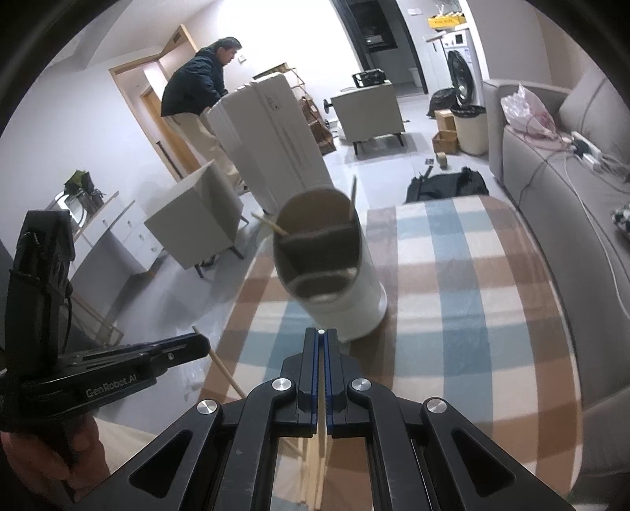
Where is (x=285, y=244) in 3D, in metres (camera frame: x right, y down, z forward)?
(-0.045, -0.036, 0.296)

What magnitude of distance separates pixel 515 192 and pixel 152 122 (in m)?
4.732

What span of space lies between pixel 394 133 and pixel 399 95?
6.604 feet

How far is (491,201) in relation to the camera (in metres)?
0.400

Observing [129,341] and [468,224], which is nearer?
[468,224]

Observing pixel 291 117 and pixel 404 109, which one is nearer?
pixel 291 117

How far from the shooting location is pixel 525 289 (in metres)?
0.266

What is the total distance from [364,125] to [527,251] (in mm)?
1495

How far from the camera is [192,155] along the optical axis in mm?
3152

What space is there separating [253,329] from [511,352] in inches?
16.00

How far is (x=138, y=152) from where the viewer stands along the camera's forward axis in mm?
1665

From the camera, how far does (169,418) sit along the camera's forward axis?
2.404 ft

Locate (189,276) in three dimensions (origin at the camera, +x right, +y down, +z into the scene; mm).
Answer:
(-820, 19, 1353)

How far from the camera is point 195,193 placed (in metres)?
0.912

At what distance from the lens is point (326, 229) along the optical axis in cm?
27.4

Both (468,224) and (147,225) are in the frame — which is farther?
(147,225)

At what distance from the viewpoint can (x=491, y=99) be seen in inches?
23.76

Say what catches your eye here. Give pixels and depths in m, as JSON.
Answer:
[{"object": "person", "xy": [197, 90], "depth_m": 1.202}]
